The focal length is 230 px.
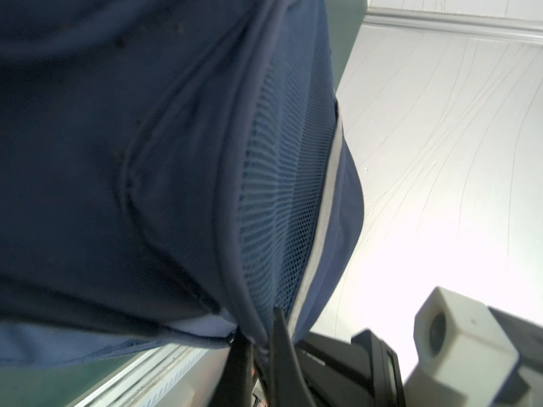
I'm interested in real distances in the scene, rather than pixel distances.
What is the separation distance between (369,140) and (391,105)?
0.10 meters

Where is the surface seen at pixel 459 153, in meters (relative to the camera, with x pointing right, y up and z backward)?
(0.483, 0.121, -0.623)

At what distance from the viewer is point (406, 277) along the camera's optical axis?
0.68 m

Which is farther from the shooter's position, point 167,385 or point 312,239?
point 167,385

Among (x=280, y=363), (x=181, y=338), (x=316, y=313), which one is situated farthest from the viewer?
(x=316, y=313)

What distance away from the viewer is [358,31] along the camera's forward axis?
2.271 feet

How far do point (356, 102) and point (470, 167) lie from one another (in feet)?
1.09

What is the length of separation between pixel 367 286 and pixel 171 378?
0.57m

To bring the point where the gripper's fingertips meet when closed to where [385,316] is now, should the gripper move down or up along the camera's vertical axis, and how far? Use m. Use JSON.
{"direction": "down", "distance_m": 0.262}

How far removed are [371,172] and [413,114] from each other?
0.583ft

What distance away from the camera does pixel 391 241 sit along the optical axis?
68.6 centimetres

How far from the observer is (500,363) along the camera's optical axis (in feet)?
0.37

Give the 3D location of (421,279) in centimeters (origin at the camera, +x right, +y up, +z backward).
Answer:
(41.1, -19.5, -66.2)

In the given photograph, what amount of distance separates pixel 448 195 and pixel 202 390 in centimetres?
75.2

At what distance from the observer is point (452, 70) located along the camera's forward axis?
0.62 m

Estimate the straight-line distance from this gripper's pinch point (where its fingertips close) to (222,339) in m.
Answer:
0.03

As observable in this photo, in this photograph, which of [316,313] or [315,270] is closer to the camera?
[315,270]

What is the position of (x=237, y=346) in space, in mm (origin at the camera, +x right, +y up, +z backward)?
(-11, -43, -74)

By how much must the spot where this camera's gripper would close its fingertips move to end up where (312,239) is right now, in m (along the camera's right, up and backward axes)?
(0.031, 0.029, -0.045)

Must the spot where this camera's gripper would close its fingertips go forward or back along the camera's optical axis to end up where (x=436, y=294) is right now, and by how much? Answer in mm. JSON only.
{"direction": "forward", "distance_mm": 46}

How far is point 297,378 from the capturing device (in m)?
0.06

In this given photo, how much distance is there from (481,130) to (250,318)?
775mm

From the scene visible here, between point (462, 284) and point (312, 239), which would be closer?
point (312, 239)

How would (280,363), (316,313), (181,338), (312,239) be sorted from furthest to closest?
(316,313)
(312,239)
(181,338)
(280,363)

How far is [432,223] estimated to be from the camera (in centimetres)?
64.7

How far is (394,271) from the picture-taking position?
26.97 inches

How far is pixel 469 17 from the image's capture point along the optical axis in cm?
57.3
